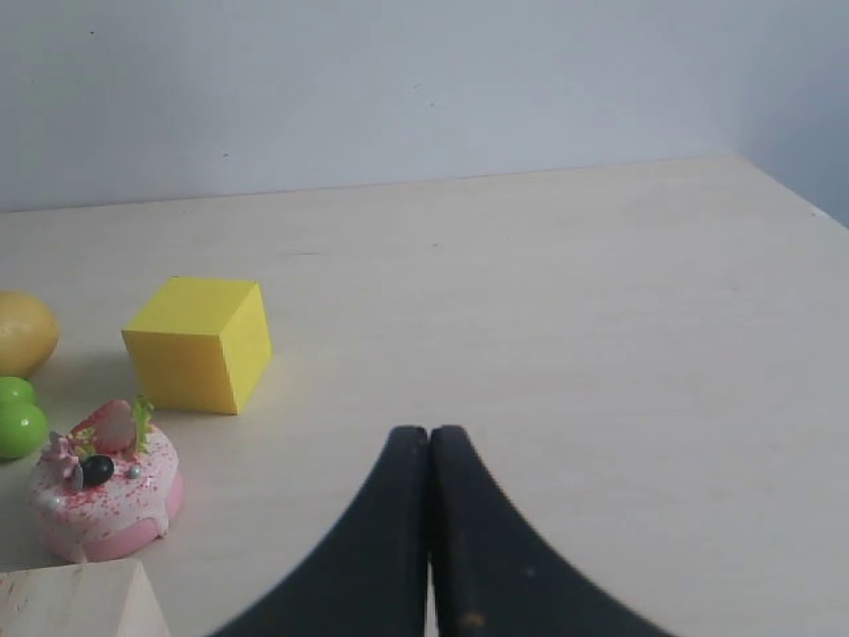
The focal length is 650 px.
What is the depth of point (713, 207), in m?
0.61
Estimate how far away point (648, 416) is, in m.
0.38
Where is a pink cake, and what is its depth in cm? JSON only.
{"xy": [108, 481], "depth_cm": 29.8}
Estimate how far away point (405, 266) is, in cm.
53.7
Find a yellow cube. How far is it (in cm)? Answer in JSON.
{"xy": [199, 341], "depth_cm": 36.1}
